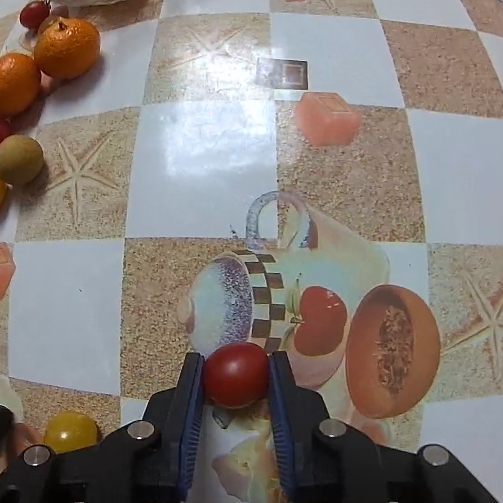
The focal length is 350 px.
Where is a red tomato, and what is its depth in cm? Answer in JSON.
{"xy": [236, 373], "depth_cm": 10.8}
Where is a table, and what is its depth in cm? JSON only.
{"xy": [457, 173], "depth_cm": 12.8}
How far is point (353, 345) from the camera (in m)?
0.13
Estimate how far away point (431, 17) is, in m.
0.14
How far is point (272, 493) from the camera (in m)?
0.12
